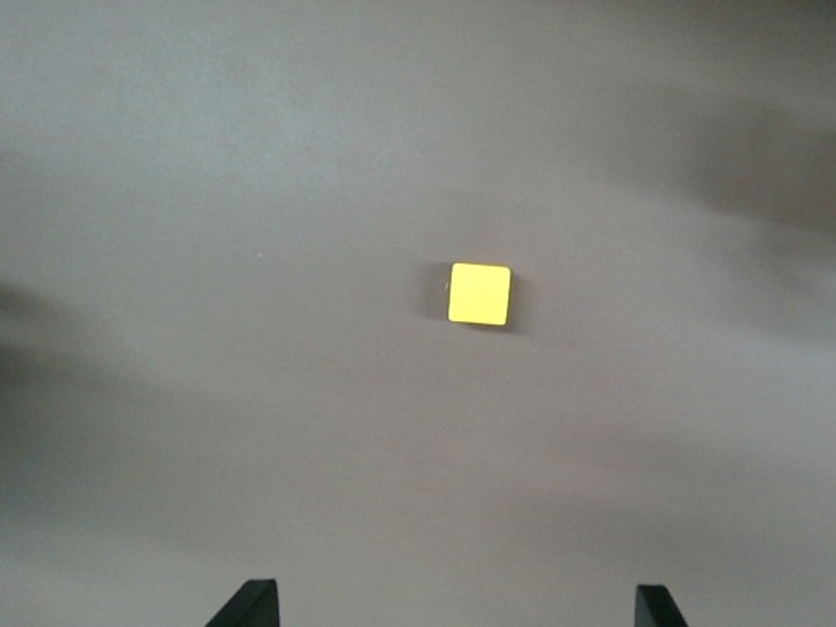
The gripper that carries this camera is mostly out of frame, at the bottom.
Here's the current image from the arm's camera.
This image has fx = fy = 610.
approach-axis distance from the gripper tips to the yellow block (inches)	14.6
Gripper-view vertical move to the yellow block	up
